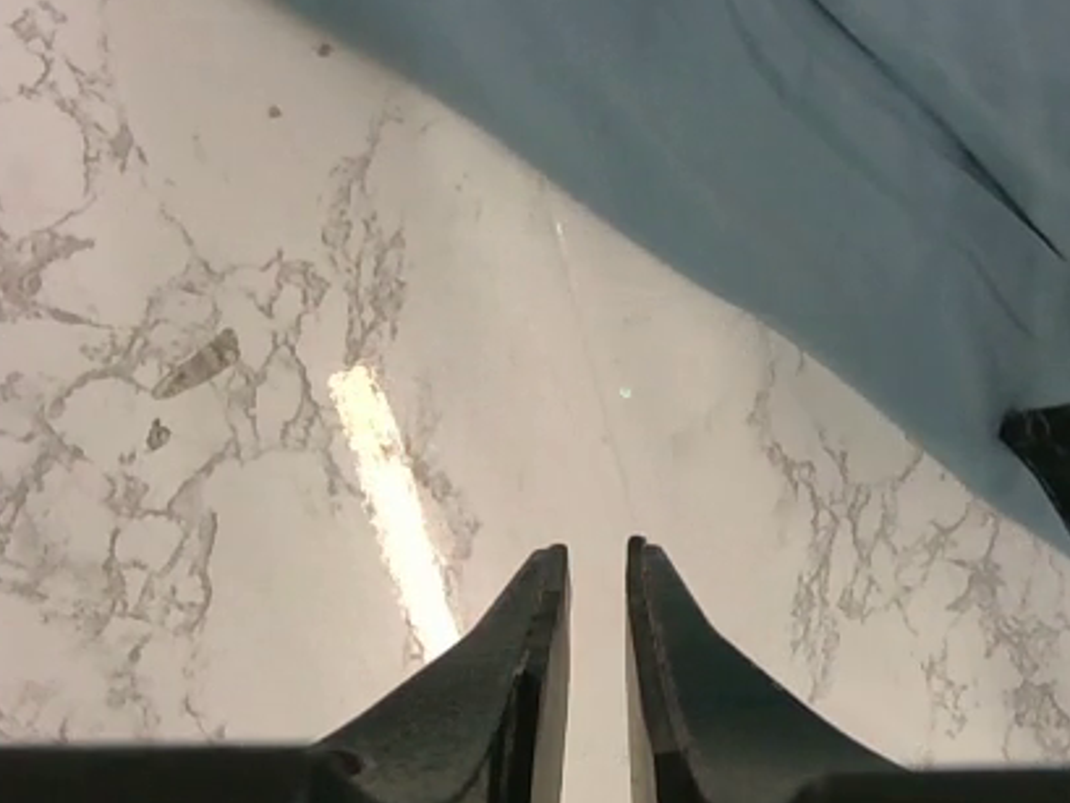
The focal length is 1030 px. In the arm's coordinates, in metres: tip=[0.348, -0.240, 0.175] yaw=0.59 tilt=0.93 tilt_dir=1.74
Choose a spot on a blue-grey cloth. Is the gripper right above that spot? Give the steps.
Blue-grey cloth: at (893, 74)
Where the gripper would land: (324, 483)
Offset right in the image ≈ 0.211 m
Offset up in the image ≈ 0.142 m
Image right, in the arm's axes = (cos(yaw), sin(yaw)) = (cos(0.59), sin(0.59)) = (0.831, 0.556)
Image up, in the arm's axes = (-sin(yaw), cos(yaw)) = (-0.556, 0.831)
Move = offset right × image right + offset up × image up = 0.211 × (0.831, 0.556) + 0.142 × (-0.556, 0.831) = (0.096, 0.235) m
Goal = tip + move = (0.348, -0.240) + (0.096, 0.235) = (0.444, -0.005) m
Length of the move = √(0.096² + 0.235²) = 0.254 m
Lined up (within 0.02 m)? 0.254 ≥ 0.02, so no
